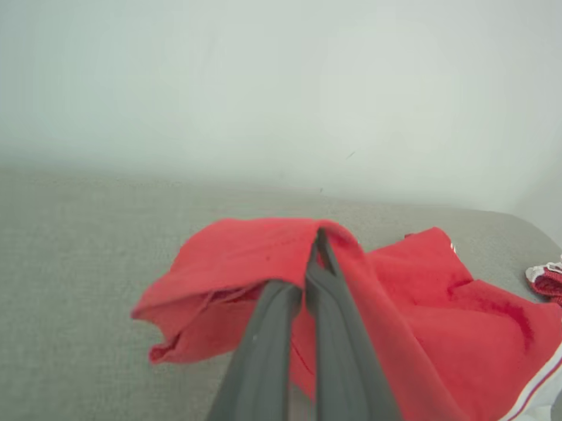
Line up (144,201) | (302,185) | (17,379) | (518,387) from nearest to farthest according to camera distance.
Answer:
(17,379)
(518,387)
(144,201)
(302,185)

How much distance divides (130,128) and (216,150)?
126 mm

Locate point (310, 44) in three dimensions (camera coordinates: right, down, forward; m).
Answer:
(0.041, -0.229, 0.384)

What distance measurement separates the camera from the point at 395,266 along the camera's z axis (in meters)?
0.271

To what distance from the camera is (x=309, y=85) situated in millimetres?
424

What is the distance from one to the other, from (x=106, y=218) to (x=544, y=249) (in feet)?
2.249

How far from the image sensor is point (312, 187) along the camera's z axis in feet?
1.871

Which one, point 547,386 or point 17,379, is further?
point 547,386

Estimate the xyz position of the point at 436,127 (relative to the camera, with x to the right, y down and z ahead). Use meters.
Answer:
(0.294, -0.157, 0.517)

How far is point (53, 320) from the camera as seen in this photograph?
19.8 centimetres

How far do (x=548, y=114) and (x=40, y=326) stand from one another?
0.835 meters

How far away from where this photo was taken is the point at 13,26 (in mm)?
324

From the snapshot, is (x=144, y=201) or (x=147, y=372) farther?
(x=144, y=201)

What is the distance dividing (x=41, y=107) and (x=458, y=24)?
600mm

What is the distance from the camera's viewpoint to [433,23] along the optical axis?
0.386m

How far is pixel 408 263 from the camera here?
0.278m

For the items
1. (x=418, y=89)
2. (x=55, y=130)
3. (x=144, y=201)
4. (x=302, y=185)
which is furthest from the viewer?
(x=302, y=185)

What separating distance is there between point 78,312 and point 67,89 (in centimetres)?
32.1

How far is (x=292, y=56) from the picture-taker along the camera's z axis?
392 mm

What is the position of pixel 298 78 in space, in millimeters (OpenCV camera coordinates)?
(26, -194, 415)

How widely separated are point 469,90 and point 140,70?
52.4 cm

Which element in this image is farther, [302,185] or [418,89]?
[302,185]

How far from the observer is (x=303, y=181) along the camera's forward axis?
55.9cm
